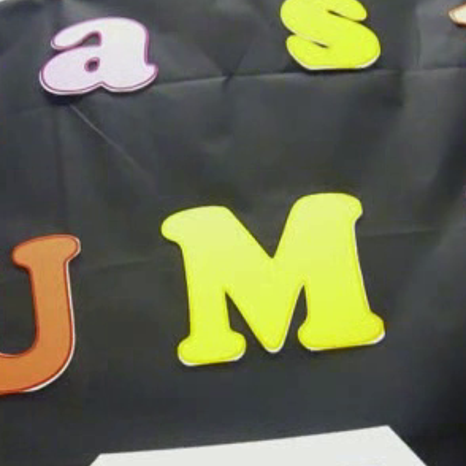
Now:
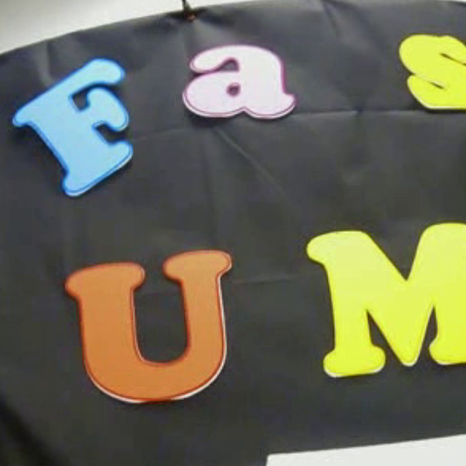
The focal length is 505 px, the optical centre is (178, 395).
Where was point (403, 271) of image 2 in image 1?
[268, 248]
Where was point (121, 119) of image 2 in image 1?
out of view
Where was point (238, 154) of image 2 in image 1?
[93, 132]
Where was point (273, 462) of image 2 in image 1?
[98, 463]
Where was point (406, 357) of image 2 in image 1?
[270, 343]
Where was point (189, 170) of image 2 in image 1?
[43, 152]
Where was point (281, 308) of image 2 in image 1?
[134, 292]
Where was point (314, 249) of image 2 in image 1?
[170, 228]
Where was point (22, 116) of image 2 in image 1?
out of view
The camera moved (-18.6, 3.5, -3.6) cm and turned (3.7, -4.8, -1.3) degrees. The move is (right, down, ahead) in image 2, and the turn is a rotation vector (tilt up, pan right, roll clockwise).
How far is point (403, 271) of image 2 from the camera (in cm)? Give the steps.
In image 1: (268, 248)
Lens distortion: too large to triangulate
Estimated depth ≈ 82.7 cm
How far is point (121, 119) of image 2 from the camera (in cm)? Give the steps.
In image 1: out of view, so can't triangulate
Estimated depth ≈ 87.5 cm
